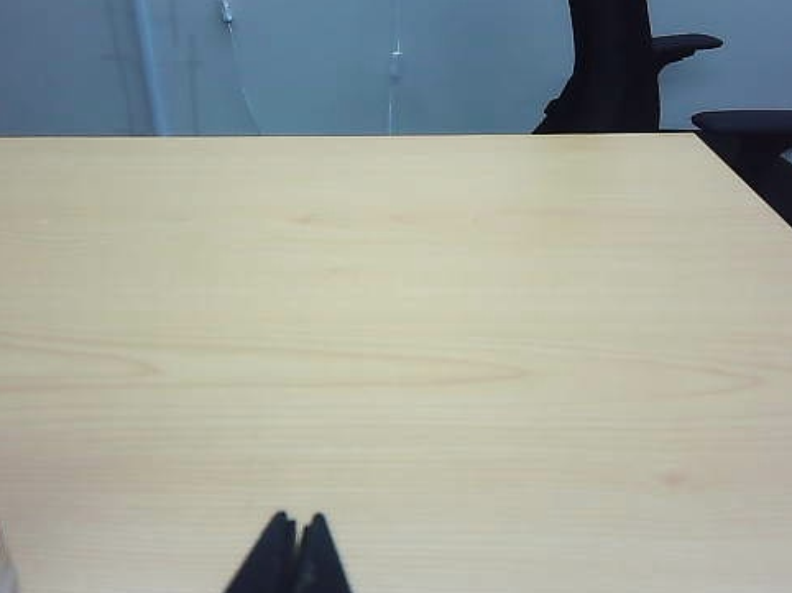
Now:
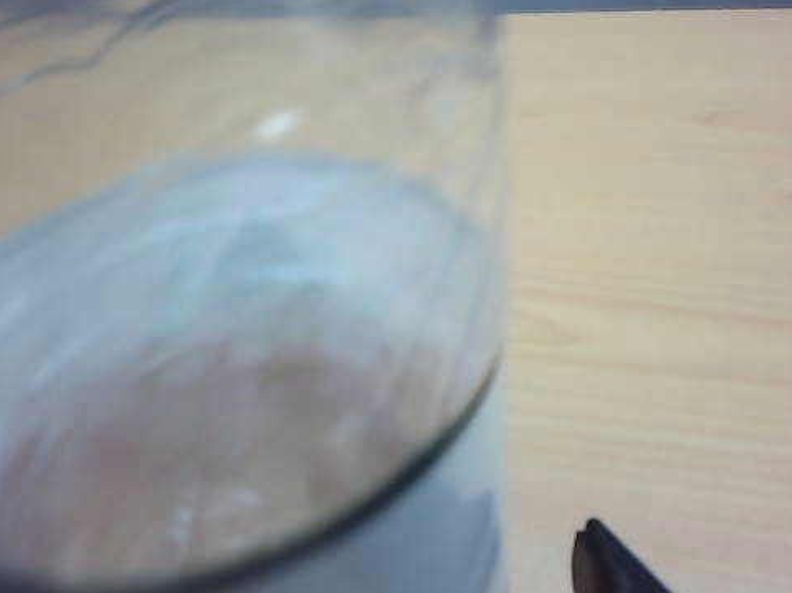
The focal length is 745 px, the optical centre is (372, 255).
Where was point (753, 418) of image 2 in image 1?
[253, 404]
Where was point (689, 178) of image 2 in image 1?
[279, 258]
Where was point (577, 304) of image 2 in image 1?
[172, 347]
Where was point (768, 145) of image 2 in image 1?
[339, 233]
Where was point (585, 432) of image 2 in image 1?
[148, 425]
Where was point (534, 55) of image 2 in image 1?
[208, 167]
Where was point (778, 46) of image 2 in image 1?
[378, 161]
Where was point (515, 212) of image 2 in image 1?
[152, 288]
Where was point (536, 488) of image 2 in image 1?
[105, 460]
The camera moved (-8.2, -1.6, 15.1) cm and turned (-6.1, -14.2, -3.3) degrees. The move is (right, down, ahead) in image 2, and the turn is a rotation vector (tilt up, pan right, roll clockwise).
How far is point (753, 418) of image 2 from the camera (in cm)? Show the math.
Same point in image 1: (253, 404)
Lens distortion: small
Without the rotation = (253, 404) rotated by (6.1, 14.2, 3.3) degrees = (433, 320)
Shift in x = 433 - 753 = -320 px
Pixels from centre = 433 - 372 = 61 px
Depth = (focal length × move right - pixels from centre × move ahead) / shift = (745 × (-8.2) - 61 × 15.1) / (-320) = (-6109 - 921.1) / (-320) = -7030.1 / (-320) = 22.0 cm
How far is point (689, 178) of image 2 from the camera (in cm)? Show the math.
Same point in image 1: (279, 258)
Lens distortion: small
Without the rotation = (279, 258) rotated by (6.1, 14.2, 3.3) degrees = (467, 178)
Shift in x = 467 - 689 = -222 px
Pixels from centre = 467 - 372 = 95 px
Depth = (focal length × move right - pixels from centre × move ahead) / shift = (745 × (-8.2) - 95 × 15.1) / (-222) = (-6109 - 1434.5) / (-222) = -7543.5 / (-222) = 34.0 cm
